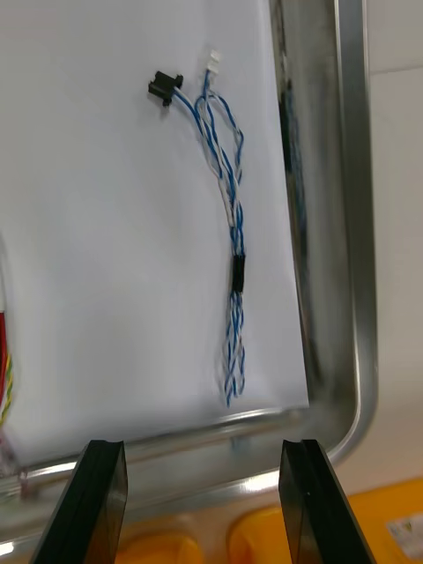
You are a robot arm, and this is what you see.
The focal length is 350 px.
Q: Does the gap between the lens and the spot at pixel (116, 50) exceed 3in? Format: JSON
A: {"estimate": true}
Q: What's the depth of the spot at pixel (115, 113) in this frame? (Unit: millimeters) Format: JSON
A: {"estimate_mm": 138}
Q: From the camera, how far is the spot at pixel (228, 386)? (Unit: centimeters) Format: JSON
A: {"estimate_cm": 18.2}
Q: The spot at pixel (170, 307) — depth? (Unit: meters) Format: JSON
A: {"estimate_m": 0.165}
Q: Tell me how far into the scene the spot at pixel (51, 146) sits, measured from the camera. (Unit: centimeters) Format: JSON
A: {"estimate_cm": 13.8}
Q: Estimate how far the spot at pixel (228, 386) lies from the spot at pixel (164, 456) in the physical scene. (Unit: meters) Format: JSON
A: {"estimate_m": 0.047}
